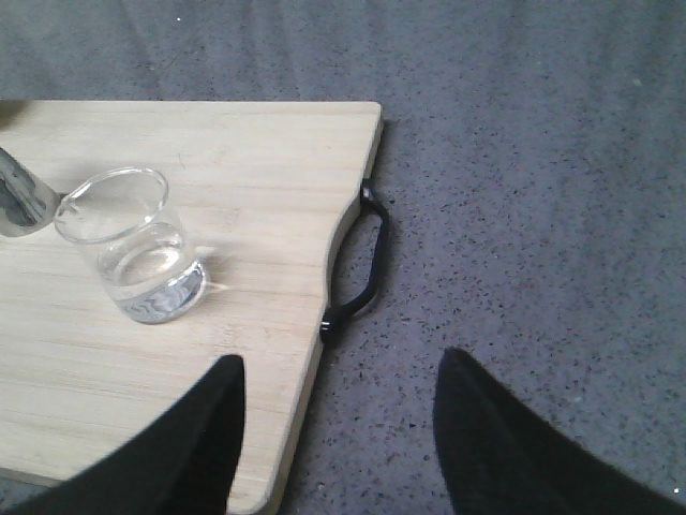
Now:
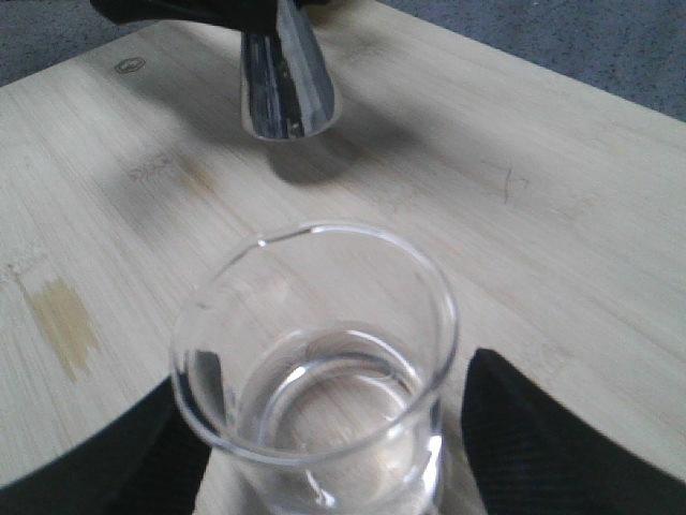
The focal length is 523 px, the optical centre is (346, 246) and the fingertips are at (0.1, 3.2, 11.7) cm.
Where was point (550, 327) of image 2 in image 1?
[226, 204]
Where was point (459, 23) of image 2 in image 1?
[110, 95]
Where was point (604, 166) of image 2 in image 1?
[223, 134]
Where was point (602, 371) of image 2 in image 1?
[255, 209]
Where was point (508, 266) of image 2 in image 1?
[198, 193]
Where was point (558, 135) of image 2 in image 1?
[196, 129]
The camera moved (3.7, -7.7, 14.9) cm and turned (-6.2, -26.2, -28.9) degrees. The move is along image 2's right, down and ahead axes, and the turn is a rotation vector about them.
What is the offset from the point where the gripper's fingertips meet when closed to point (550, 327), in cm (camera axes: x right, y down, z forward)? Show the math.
In image 1: (226, 204)
Lens distortion: small
Without the rotation = (226, 204) rotated by (6.2, 26.2, 28.9) degrees = (511, 153)
Shift in y = 153 - 327 = -174 px
Pixels from centre = 153 - 246 = -93 px
Depth = (focal length · move down - pixels from centre · move ahead) / shift = (523 · (-7.7) - (-93) · 14.9) / (-174) = (-4027.1 - (-1385.7)) / (-174) = -2641.4 / (-174) = 15.2 cm
Right of the camera = (x - centre x) · depth / focal length = (550 - 346) · 15.2 / 523 = 5.9 cm
Down from the camera = (y - centre y) · depth / focal length = (327 - 246) · 15.2 / 523 = 2.4 cm
Offset = (right, down, depth) - fingertips = (5.9, 2.4, 15.2) - (0.1, 3.2, 11.7) = (5.8, -0.8, 3.5) cm
Is that point where the fingertips would close? no
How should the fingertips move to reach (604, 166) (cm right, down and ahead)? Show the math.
In image 1: (223, 134)
Lens distortion: small
Without the rotation = (223, 134) rotated by (6.2, 26.2, 28.9) degrees = (546, 85)
Shift in y = 85 - 166 = -81 px
Pixels from centre = 85 - 246 = -161 px
Depth = (focal length · move down - pixels from centre · move ahead) / shift = (523 · (-7.7) - (-161) · 14.9) / (-81) = (-4027.1 - (-2398.9)) / (-81) = -1628.2 / (-81) = 20.1 cm
Right of the camera = (x - centre x) · depth / focal length = (604 - 346) · 20.1 / 523 = 9.9 cm
Down from the camera = (y - centre y) · depth / focal length = (166 - 246) · 20.1 / 523 = -3.1 cm
Offset = (right, down, depth) - fingertips = (9.9, -3.1, 20.1) - (0.1, 3.2, 11.7) = (9.8, -6.3, 8.4) cm
Is that point where the fingertips would close? no
